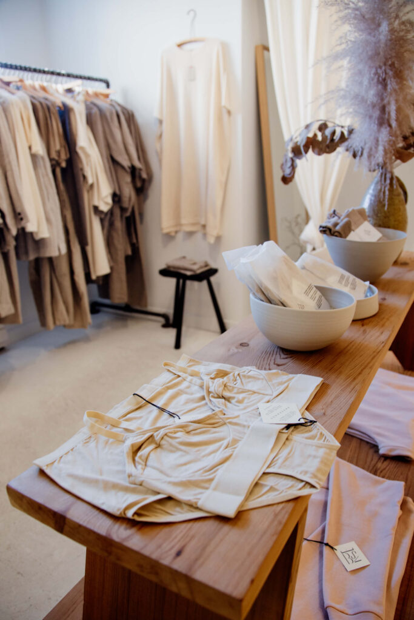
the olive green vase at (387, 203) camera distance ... 158 cm
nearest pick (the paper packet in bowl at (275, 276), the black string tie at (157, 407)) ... the black string tie
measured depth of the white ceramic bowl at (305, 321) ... 103 cm
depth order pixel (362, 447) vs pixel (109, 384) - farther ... pixel (109, 384)
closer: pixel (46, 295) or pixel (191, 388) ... pixel (191, 388)
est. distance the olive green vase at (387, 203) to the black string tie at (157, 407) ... 101 cm
